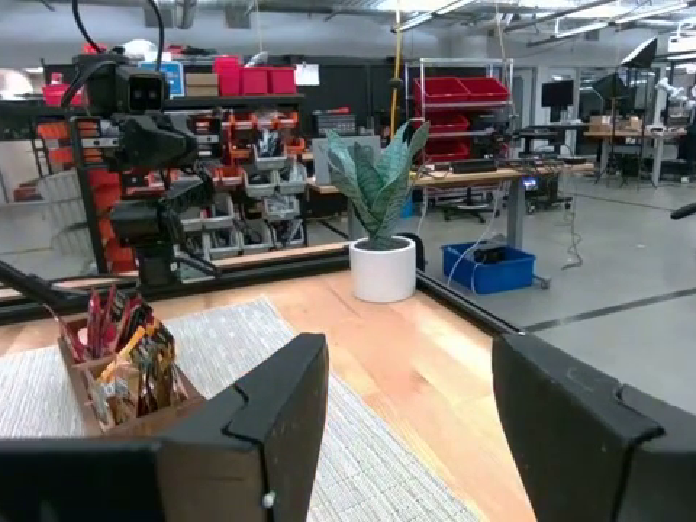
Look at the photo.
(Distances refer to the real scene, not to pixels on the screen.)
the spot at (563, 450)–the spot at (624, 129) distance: 5.97 m
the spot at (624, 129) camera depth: 5.02 m
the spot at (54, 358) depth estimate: 0.56 m
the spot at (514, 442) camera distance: 0.09 m
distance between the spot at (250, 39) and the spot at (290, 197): 3.29 m
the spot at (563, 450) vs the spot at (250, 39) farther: The spot at (250, 39)
